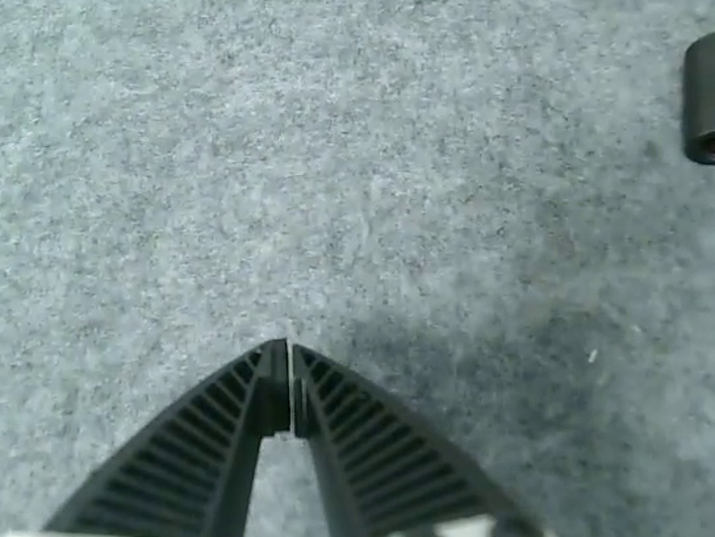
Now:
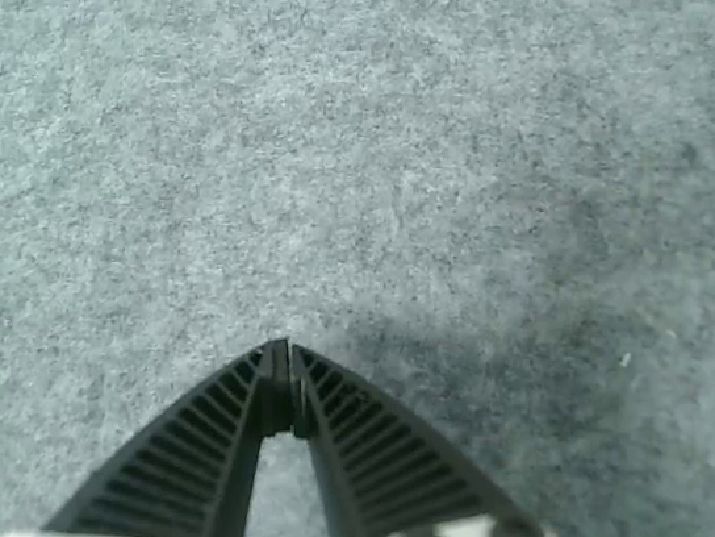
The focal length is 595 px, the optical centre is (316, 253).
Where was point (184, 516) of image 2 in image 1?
on the gripper
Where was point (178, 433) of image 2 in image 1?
on the gripper
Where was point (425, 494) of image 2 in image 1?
on the gripper
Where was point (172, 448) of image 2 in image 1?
on the gripper
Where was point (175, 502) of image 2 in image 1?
on the gripper
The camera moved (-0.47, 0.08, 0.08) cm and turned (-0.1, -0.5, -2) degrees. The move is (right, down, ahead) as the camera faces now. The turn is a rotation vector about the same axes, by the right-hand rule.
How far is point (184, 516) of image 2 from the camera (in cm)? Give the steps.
Match in image 1: it moves with the camera, so can't triangulate
Estimated depth ≈ 8.2 cm
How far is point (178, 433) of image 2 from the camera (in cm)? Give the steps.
Match in image 1: it moves with the camera, so can't triangulate
Estimated depth ≈ 10.1 cm
